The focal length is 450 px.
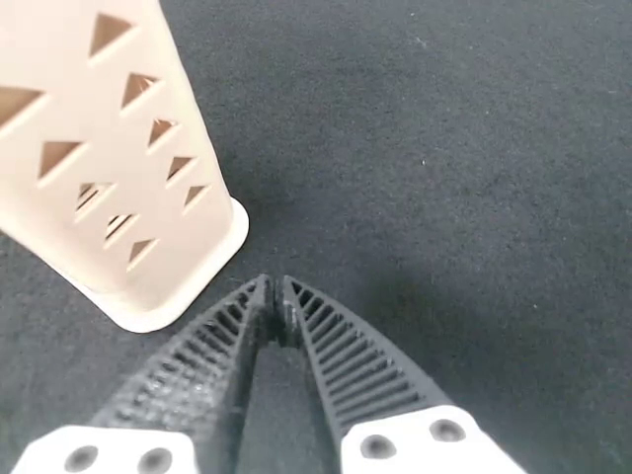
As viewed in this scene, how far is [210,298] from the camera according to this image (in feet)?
0.596

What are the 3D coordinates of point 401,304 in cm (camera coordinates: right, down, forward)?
(3.6, 2.9, 17.4)

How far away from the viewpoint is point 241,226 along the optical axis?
0.193m

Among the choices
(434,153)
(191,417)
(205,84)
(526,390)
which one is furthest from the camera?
(205,84)

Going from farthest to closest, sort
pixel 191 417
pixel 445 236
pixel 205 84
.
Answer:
pixel 205 84, pixel 445 236, pixel 191 417

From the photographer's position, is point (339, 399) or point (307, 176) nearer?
point (339, 399)

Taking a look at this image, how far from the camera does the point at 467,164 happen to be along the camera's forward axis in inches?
8.06

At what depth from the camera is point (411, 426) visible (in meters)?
0.079

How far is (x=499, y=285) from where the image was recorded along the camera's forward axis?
0.575ft

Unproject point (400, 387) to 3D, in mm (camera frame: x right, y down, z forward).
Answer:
(18, 32, 91)

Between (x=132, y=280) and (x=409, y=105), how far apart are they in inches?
6.07

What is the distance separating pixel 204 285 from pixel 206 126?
89mm

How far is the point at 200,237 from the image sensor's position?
171mm

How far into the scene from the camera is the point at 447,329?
0.552 ft

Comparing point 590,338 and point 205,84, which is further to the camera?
point 205,84

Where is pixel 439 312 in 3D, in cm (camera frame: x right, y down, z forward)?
(5.0, 3.1, 17.2)

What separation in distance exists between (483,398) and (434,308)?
0.115 feet

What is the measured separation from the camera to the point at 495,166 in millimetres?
203

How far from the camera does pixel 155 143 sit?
0.127m

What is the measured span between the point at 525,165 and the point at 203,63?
176mm

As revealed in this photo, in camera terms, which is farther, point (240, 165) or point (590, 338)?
point (240, 165)

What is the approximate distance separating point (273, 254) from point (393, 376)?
0.102m

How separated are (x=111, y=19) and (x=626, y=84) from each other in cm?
23.7
